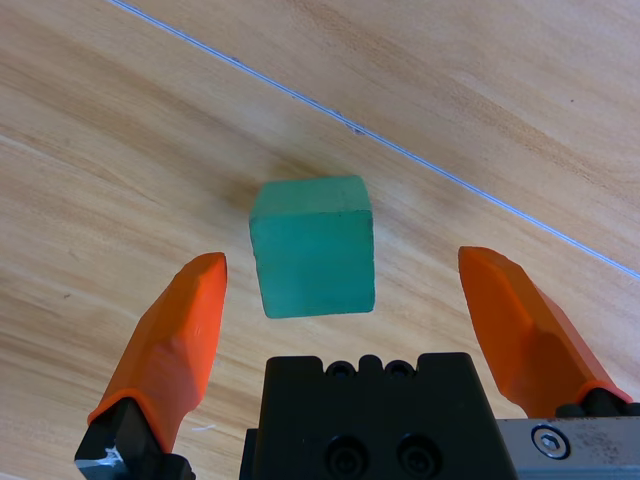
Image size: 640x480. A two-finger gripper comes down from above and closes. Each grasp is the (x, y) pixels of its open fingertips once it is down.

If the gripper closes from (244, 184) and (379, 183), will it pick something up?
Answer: Yes

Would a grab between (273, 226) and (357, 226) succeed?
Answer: No

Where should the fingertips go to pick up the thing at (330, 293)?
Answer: [[239, 238], [393, 226]]

